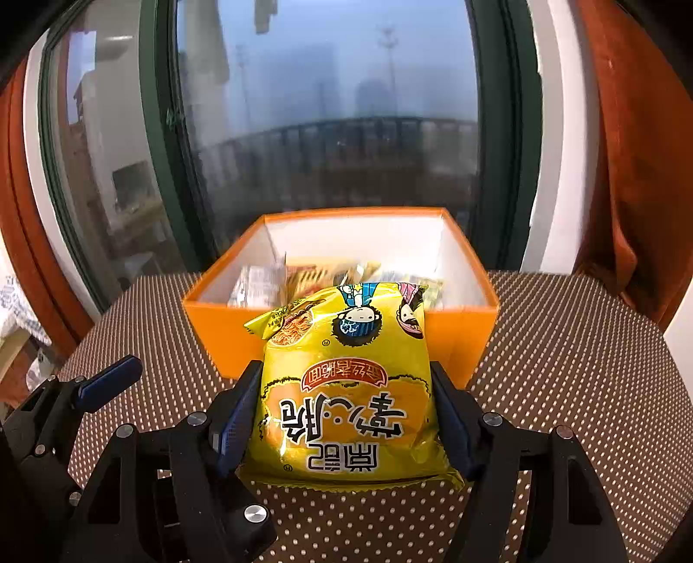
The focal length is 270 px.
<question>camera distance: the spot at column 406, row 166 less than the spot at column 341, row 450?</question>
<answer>No.</answer>
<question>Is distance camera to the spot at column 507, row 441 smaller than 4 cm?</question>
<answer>No.</answer>
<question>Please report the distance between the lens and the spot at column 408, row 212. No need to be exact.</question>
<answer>About 40 cm.</answer>
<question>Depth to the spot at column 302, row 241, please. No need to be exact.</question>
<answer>About 46 cm.</answer>
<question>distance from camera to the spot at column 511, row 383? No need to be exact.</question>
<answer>About 26 cm.</answer>
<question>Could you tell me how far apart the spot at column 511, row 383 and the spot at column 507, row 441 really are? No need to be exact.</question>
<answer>About 26 cm.</answer>
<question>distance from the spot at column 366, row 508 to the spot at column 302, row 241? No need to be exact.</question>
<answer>About 40 cm.</answer>
